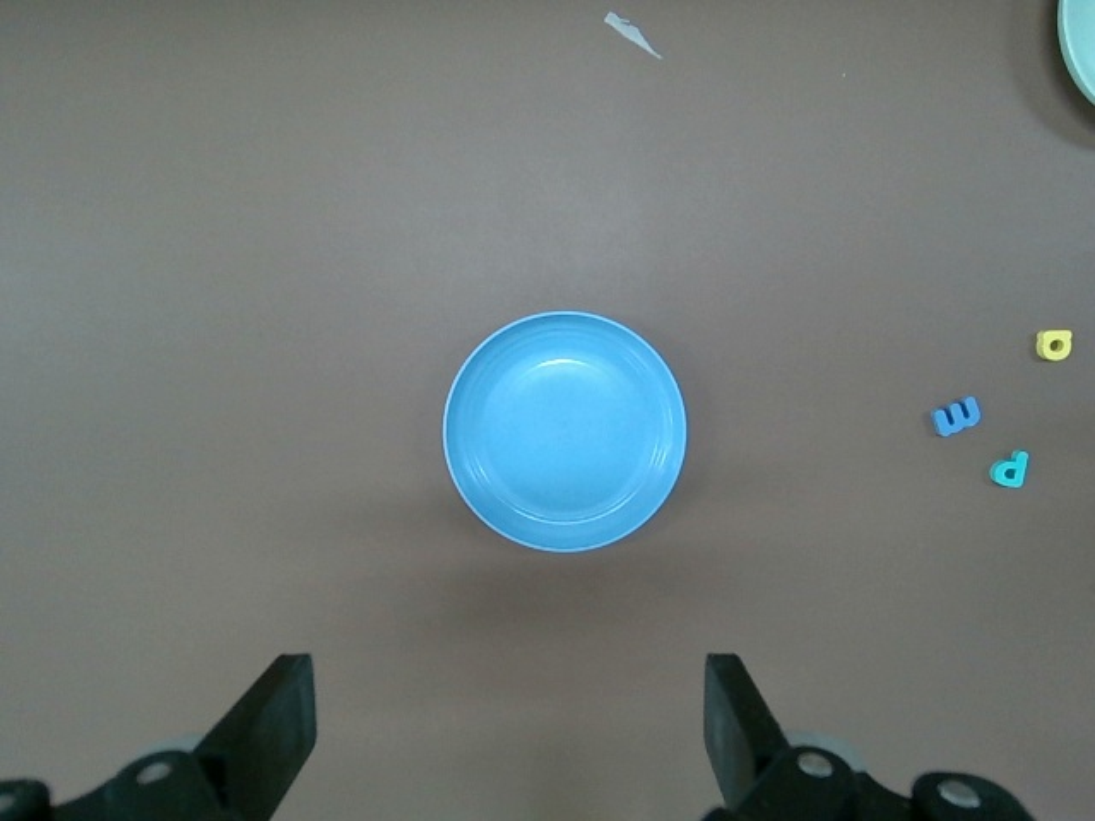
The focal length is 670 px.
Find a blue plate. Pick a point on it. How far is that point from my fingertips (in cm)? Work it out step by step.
Where the fingertips would meet: pixel (511, 668), depth ≈ 16.4 cm
Blue plate: pixel (565, 409), depth ≈ 55.4 cm
Forward = object depth − fingertip depth = 55.4 − 16.4 = 39.0 cm
Right of the fingertips ≈ 2.1 cm
Down from the fingertips ≈ -6.9 cm
Straight-line distance = √(forward² + right² + down²) = √(39.0² + 2.1² + (-6.9)²) = 39.7 cm
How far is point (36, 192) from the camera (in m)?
0.536
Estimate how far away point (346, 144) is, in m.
0.532
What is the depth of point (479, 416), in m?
0.551
